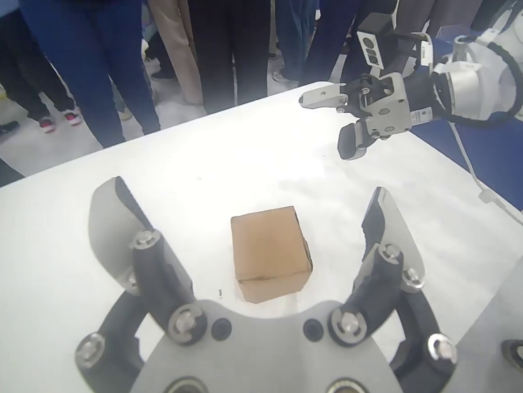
Do you know how wide the carton at 268,252 is? 8 cm
How far does the camera sit from the carton at 268,252? 24 cm
